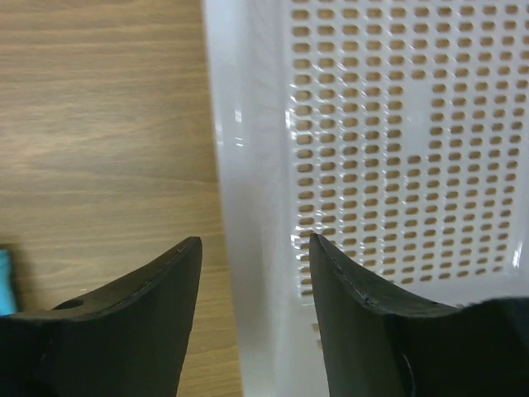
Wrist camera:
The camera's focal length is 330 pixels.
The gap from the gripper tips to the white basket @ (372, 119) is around 14.1cm.
